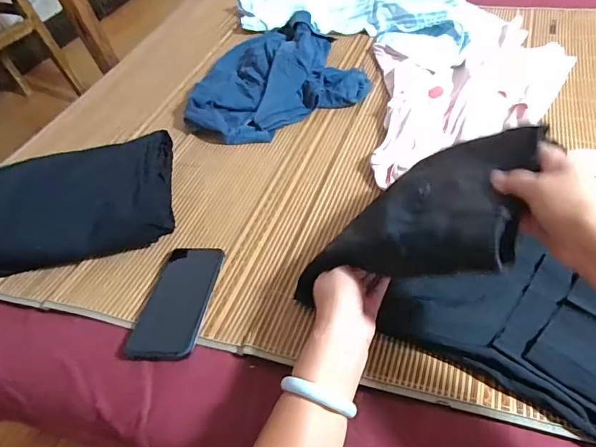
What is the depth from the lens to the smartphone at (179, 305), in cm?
54.4
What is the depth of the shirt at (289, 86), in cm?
82.8
